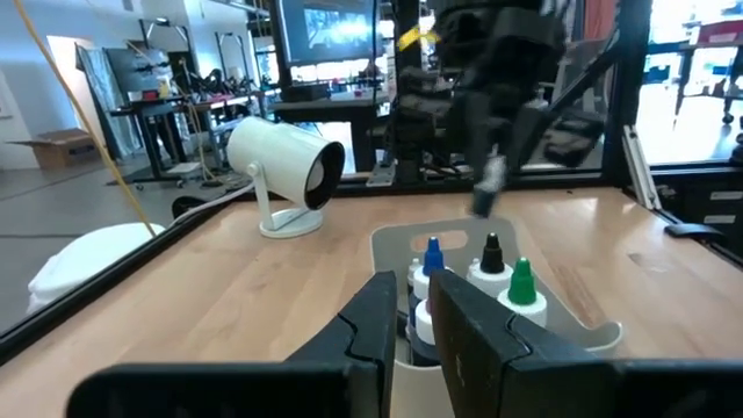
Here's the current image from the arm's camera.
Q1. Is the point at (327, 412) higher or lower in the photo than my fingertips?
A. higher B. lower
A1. B.

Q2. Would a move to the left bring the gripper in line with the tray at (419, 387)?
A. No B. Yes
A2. A.

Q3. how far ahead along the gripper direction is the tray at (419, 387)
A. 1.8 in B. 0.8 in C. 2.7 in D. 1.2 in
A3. C.

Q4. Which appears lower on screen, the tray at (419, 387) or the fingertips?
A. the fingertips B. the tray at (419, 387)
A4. B.

